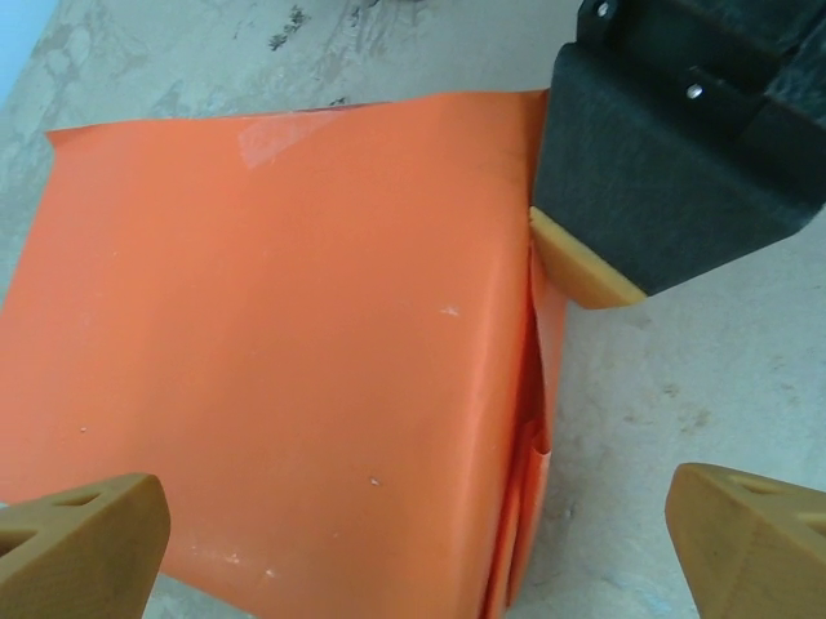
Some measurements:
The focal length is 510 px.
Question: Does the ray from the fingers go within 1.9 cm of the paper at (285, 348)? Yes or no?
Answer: No

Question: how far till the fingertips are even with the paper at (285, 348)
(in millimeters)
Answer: 53 mm from the fingertips.

